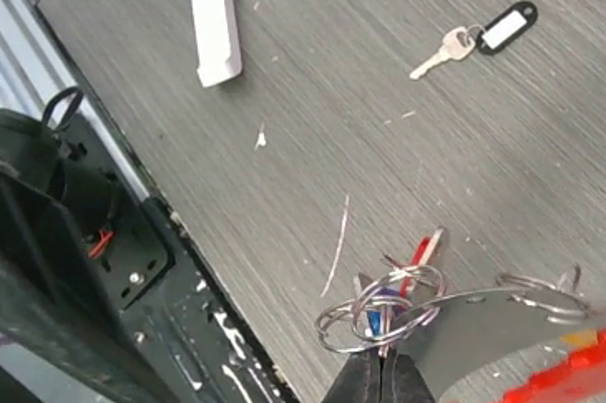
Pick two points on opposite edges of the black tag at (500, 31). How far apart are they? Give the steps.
Real size ≈ 5.0 cm
Edges: (478, 49), (536, 5)
Size in the image = √((536 - 478)² + (49 - 5)²) = 73 px
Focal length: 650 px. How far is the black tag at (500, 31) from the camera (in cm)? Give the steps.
Depth = focal length · real size / size in the image = 650 · 5.0 / 73 = 44.5 cm
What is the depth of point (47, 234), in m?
0.19
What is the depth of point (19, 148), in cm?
45.7
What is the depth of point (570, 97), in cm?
43.8
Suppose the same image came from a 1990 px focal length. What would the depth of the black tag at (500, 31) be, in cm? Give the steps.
Depth = focal length · real size / size in the image = 1990 · 5.0 / 73 = 136.3 cm
